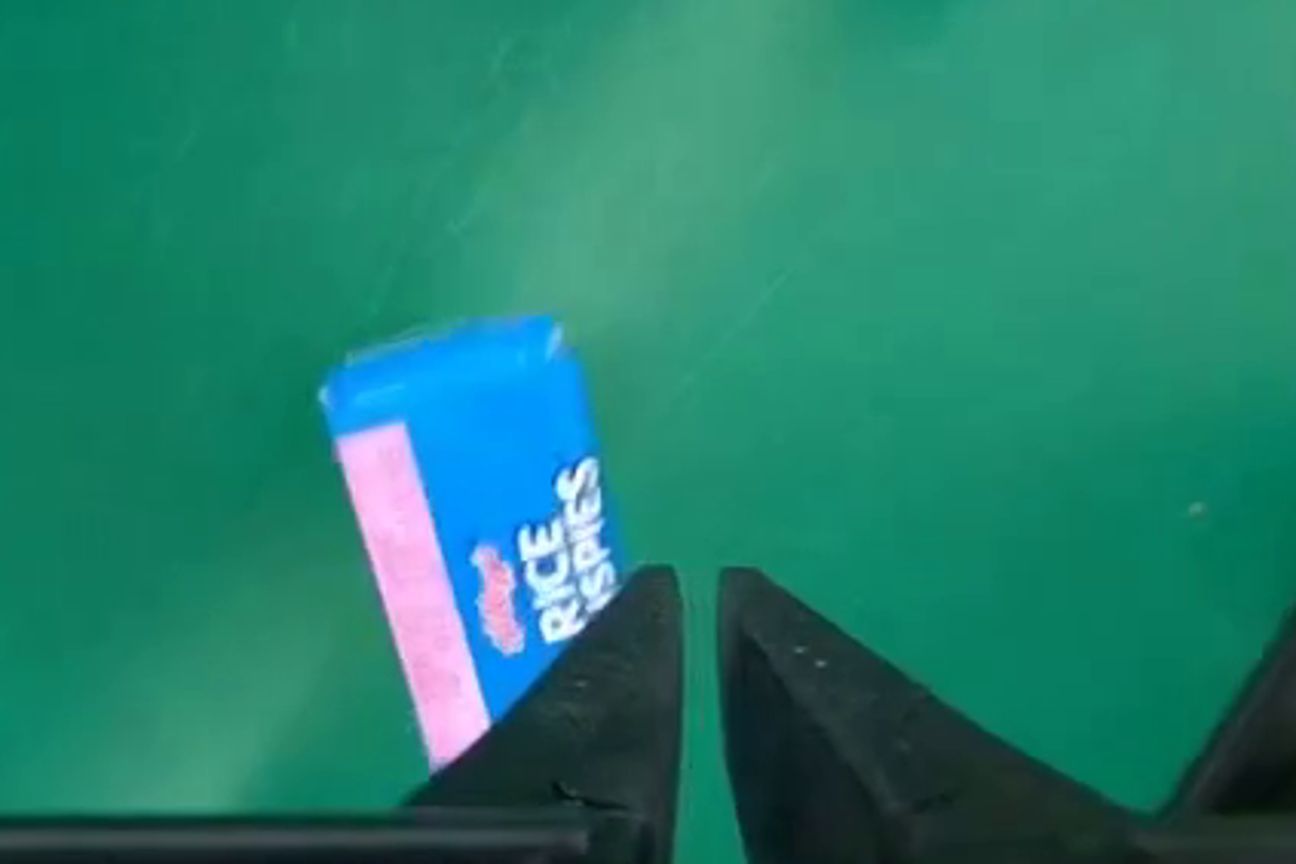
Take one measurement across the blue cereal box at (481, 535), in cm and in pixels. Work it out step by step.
Actual size ~ 3.7 cm
Opposite edges: (371, 568), (606, 498)
Apparent size = sqrt((606 - 371)**2 + (568 - 498)**2) = 245 px
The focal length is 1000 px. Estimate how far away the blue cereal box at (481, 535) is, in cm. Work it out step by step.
Distance from the camera = focal length * actual size / apparent size = 1000 * 3.7 / 245 = 15.1 cm
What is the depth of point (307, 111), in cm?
25.5
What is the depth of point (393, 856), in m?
0.04
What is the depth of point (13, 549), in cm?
25.1
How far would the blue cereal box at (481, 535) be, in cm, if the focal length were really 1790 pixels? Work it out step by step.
Distance from the camera = focal length * actual size / apparent size = 1790 * 3.7 / 245 = 27.0 cm
